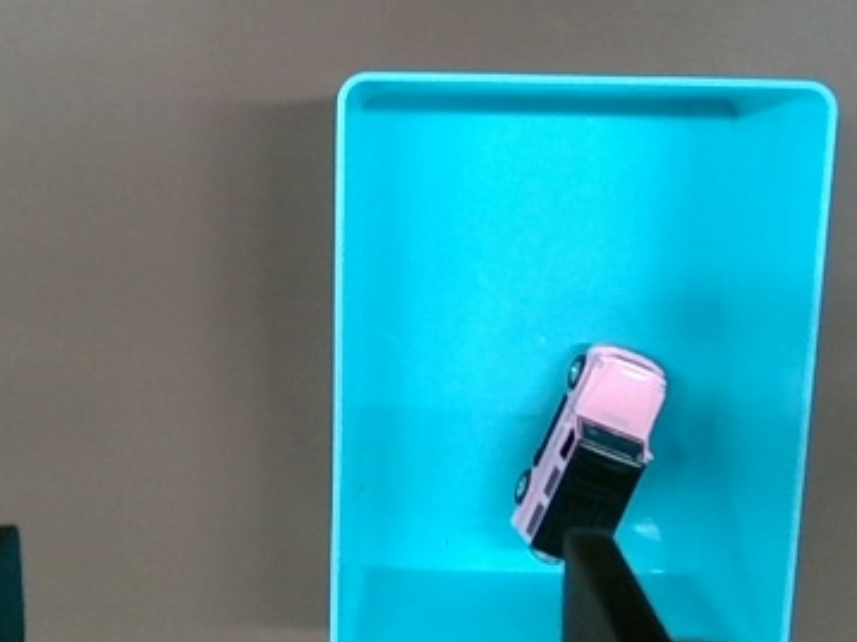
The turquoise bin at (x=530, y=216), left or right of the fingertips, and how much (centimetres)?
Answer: The left/right gap between the gripper fingers and the turquoise bin measures 12 centimeters right.
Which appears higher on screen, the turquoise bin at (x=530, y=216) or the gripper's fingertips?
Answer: In the photo, the turquoise bin at (x=530, y=216) appears higher than the gripper's fingertips.
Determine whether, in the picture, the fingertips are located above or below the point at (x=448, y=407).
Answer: The fingertips appear below the point at (x=448, y=407) in the picture.
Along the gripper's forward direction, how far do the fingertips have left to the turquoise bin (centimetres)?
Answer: Ignoring sideways offset, the turquoise bin is ahead of the fingertips along the gripper's pointing direction by 39 centimeters.
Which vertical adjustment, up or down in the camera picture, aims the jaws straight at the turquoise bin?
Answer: To point right at the turquoise bin, the image-frame shift for the gripper is up.
